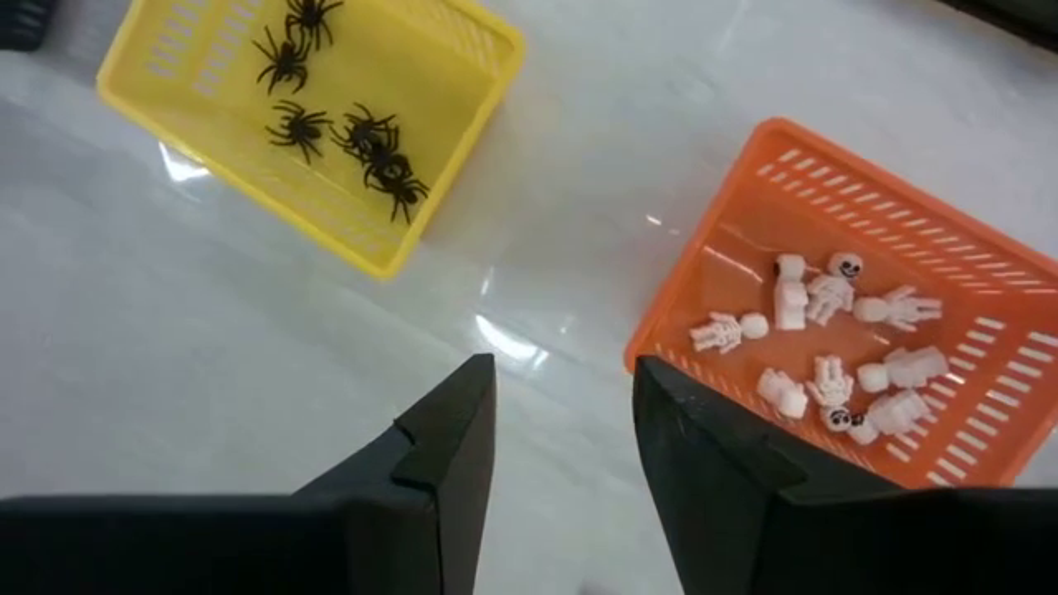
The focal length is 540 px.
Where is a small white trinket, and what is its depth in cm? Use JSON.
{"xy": [832, 291], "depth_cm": 24.4}
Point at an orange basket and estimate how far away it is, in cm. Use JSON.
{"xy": [810, 204], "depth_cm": 24.5}
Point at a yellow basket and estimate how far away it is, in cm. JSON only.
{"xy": [420, 60], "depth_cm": 26.0}
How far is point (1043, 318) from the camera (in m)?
0.22
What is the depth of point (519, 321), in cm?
27.6
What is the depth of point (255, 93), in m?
0.27
